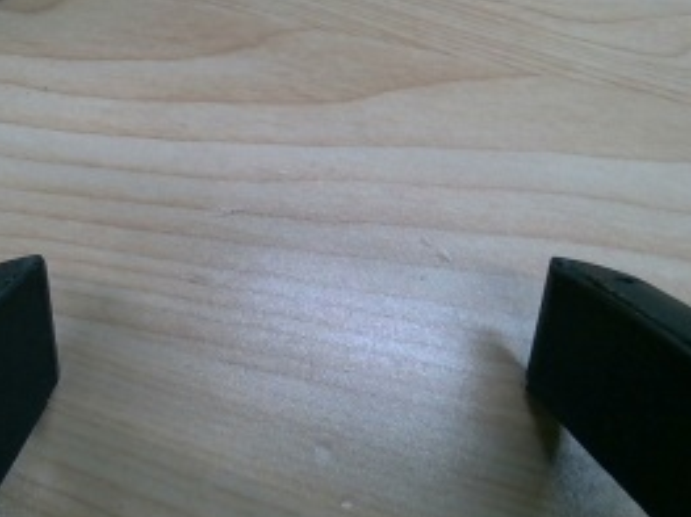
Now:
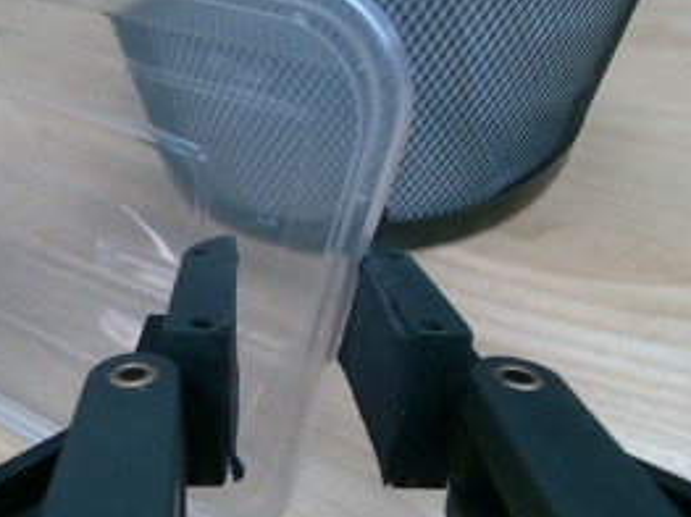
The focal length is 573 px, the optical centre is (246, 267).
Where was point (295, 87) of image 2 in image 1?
out of view
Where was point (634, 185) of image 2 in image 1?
out of view
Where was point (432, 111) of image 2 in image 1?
out of view
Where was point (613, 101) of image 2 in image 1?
out of view
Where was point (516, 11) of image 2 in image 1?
out of view
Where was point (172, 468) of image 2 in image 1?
on the gripper
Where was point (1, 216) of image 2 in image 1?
out of view
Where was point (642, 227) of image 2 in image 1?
out of view
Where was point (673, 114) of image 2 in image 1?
out of view
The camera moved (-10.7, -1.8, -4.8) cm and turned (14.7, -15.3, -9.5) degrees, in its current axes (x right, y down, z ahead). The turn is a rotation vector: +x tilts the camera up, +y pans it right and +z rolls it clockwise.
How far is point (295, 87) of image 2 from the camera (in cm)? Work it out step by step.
Match in image 1: out of view, so can't triangulate
Depth: about 10.0 cm
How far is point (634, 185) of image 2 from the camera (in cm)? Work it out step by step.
Match in image 1: out of view, so can't triangulate
Depth: about 22.1 cm
